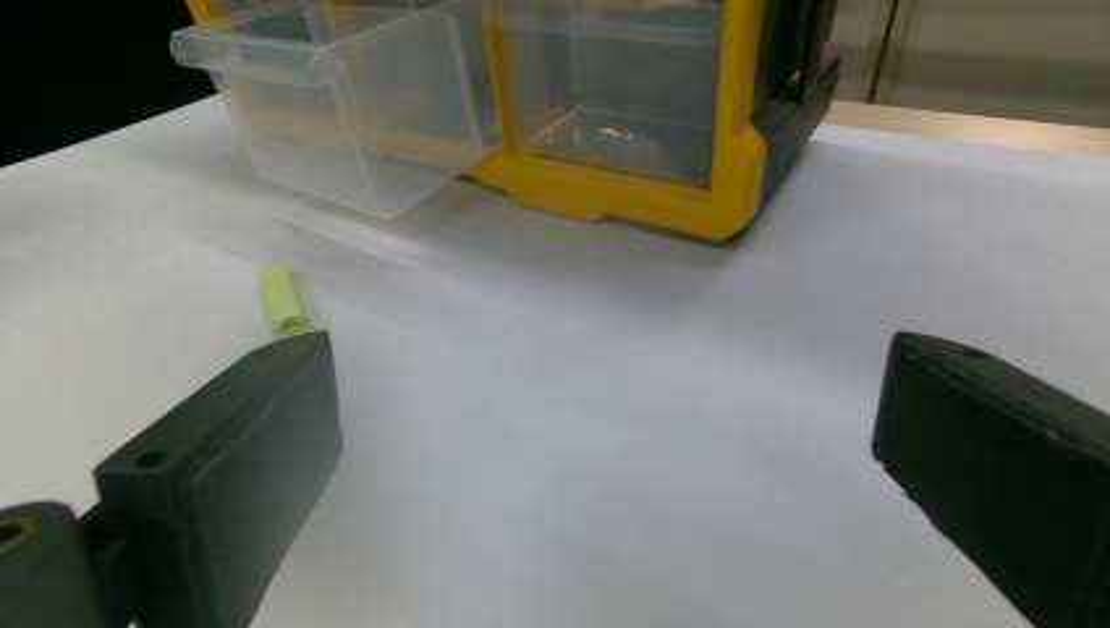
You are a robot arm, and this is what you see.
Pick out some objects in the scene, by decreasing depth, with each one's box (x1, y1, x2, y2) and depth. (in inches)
yellow black storage organizer: [285, 0, 840, 241], 9.8 in
small green block: [259, 264, 312, 338], 9.6 in

